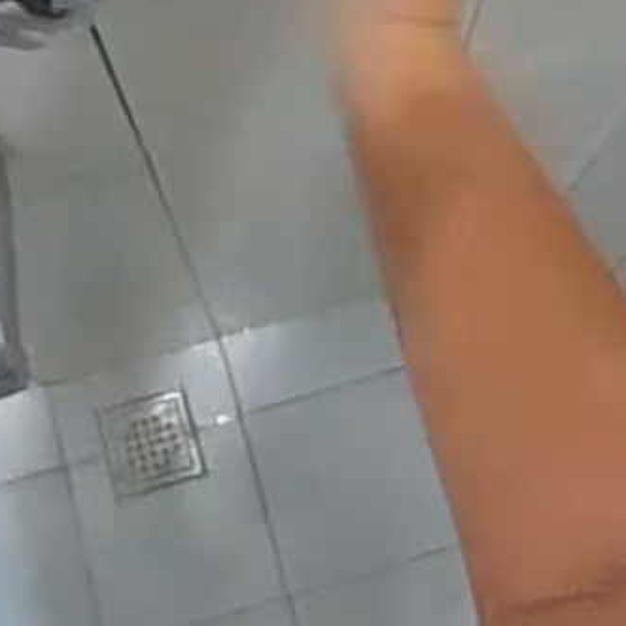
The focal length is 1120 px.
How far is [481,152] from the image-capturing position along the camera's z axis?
36.9cm

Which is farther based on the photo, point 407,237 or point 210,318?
point 210,318

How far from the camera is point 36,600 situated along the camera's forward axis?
124.3 cm

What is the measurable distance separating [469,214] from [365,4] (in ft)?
0.261

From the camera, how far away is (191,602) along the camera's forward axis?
125.0 cm

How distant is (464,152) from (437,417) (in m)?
0.089

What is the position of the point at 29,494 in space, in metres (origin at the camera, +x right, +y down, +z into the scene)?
(-0.318, 0.203, 1.267)

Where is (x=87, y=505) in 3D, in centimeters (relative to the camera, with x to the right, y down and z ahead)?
(-25.0, 21.3, 125.6)

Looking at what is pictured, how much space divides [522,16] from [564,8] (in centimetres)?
2.7

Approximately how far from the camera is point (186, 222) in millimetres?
1284

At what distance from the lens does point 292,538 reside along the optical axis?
1.262 meters

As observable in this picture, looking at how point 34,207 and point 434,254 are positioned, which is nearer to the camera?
point 434,254

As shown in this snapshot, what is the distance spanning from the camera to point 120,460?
125.7 centimetres

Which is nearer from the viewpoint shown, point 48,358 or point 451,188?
point 451,188

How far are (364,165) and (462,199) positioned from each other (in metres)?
0.037

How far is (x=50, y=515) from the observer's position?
126.1 centimetres

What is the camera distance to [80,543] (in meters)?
1.251

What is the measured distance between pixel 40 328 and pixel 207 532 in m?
0.302

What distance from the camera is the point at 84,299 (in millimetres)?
1310

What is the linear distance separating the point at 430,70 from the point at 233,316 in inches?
36.46

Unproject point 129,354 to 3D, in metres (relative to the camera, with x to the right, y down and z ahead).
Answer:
(-0.218, 0.049, 1.335)
